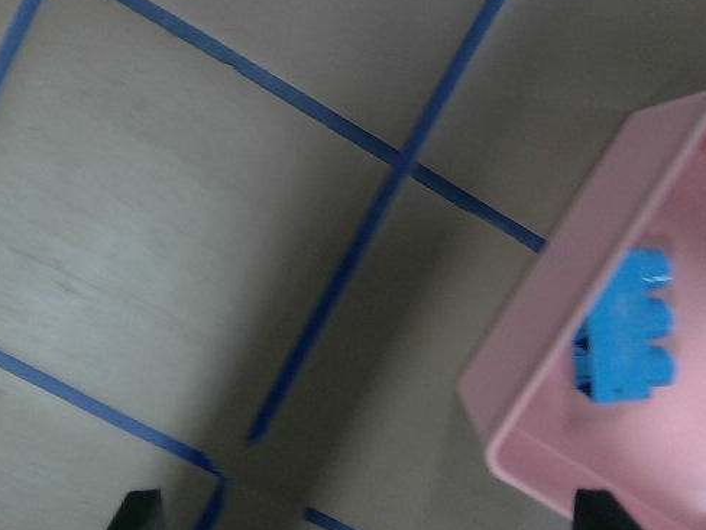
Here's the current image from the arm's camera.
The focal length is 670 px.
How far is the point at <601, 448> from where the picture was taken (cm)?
Close to 47.4 cm.
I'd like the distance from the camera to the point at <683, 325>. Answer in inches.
18.3 in from the camera.
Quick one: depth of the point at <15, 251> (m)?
Looks like 0.417 m.
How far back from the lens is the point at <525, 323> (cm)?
The depth is 40.7 cm.
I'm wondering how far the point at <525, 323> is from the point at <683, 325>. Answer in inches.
They're about 5.3 in apart.
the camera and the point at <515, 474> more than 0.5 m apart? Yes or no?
no
